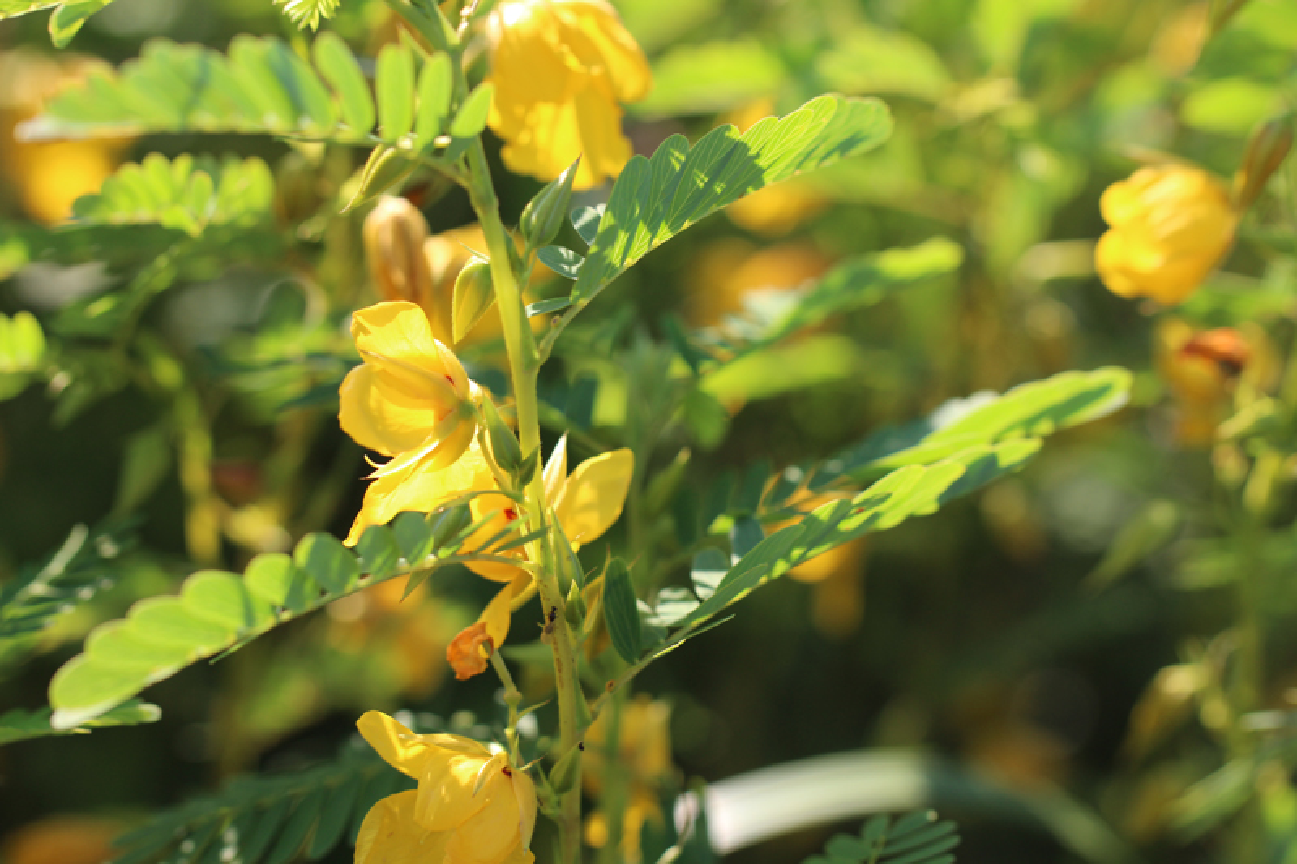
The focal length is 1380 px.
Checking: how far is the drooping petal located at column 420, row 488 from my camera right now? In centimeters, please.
Approx. 18.1 cm
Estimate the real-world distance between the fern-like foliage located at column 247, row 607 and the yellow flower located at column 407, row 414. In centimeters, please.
Approx. 3.2 cm
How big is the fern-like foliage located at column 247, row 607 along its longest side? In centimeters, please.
Approx. 5.7 cm
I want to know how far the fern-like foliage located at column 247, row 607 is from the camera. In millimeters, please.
Approx. 162 mm
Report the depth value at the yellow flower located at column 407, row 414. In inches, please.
Approx. 7.0 in
